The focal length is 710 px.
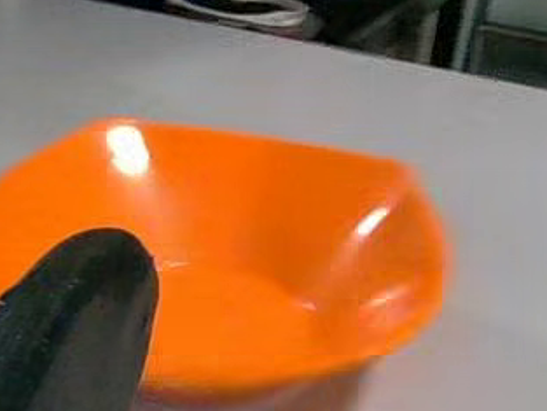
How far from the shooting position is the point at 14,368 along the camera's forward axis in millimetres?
66

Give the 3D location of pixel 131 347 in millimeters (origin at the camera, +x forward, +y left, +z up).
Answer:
(95, 18, -19)

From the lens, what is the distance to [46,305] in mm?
75

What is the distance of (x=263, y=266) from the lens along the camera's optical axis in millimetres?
323

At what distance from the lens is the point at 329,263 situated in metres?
0.307

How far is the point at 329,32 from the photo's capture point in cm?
86.2

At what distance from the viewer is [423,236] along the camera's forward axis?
27.4 cm

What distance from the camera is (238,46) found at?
0.737m

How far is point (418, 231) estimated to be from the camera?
0.280 m

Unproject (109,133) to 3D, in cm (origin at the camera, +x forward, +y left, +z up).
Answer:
(33.0, 7.5, 3.3)

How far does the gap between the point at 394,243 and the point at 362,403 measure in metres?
0.067

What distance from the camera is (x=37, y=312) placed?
0.243 ft

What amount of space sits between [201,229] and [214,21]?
1.898 feet

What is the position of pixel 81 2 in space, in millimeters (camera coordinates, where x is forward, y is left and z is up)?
(828, 219, 233)
